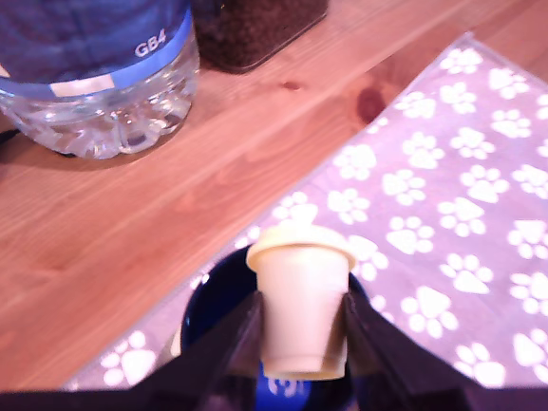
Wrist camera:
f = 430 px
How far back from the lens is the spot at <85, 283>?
29 cm
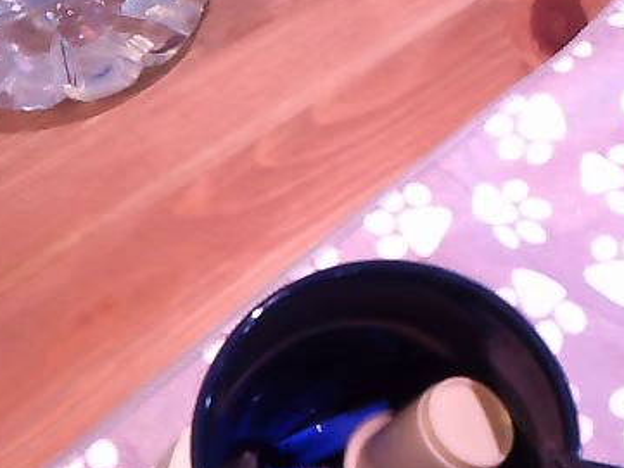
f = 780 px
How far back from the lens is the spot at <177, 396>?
26 cm
